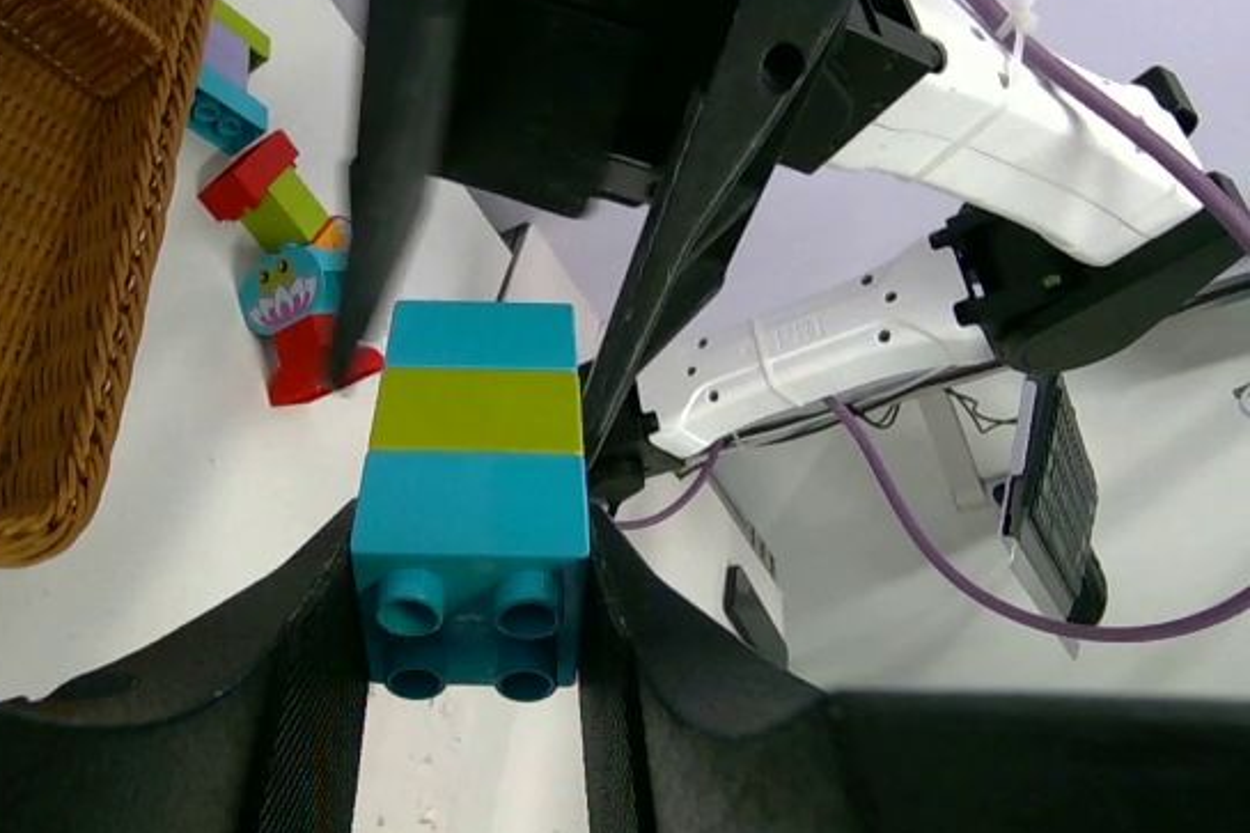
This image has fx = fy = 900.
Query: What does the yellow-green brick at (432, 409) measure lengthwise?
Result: 1.2 in
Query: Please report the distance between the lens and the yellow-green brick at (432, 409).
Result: 5.3 in
